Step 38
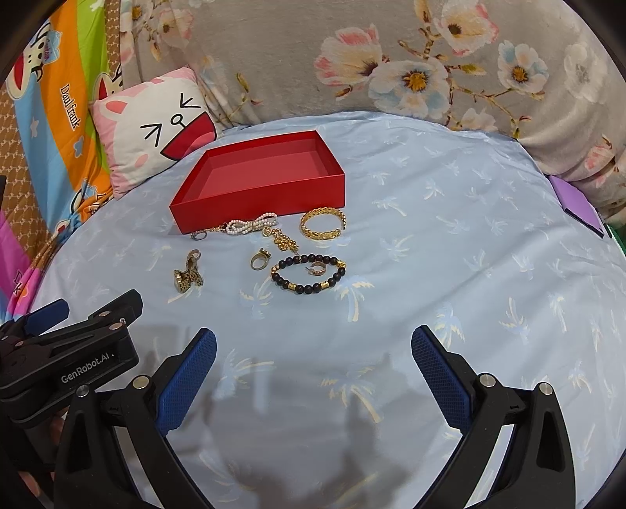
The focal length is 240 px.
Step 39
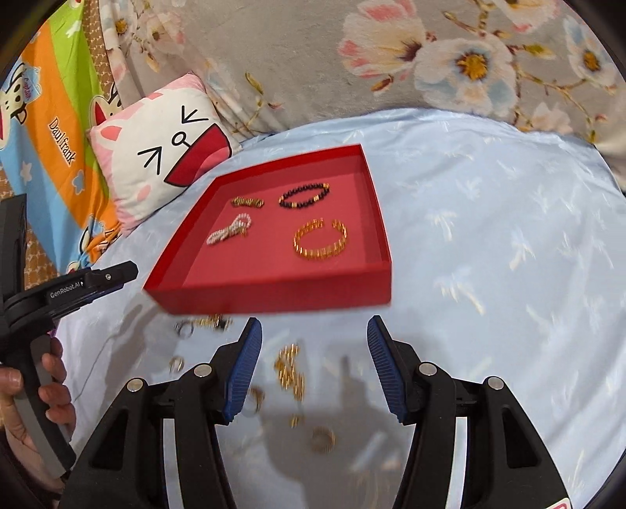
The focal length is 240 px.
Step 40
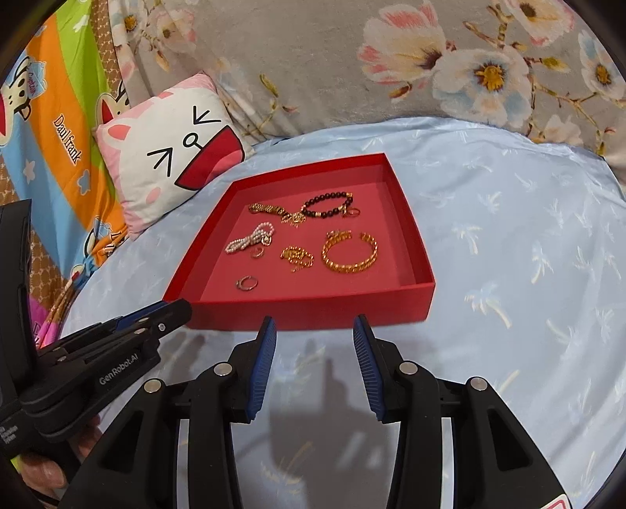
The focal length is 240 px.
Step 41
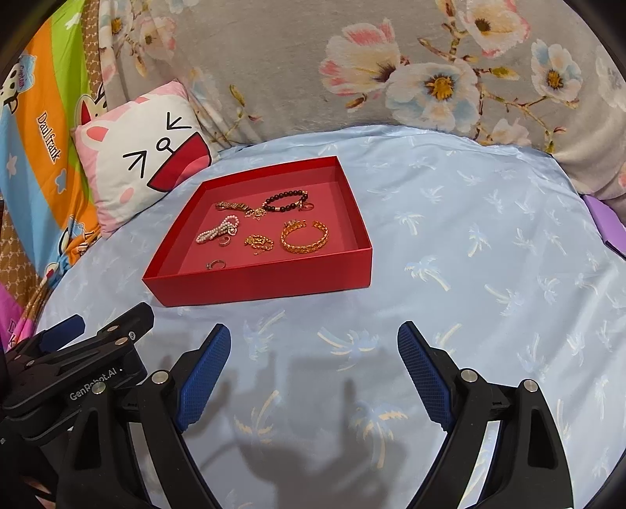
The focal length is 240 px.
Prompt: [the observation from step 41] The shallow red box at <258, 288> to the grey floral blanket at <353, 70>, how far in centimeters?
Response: Estimated: 48.4 cm.

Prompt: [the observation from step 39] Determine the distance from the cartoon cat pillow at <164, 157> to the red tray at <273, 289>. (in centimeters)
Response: Close to 47.4 cm.

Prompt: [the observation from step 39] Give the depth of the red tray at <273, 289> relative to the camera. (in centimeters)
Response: I'd say 18.4 cm.

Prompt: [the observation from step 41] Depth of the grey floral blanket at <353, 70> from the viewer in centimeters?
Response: That's 39.1 cm.

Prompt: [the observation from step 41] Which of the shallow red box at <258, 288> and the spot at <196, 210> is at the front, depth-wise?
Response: the shallow red box at <258, 288>

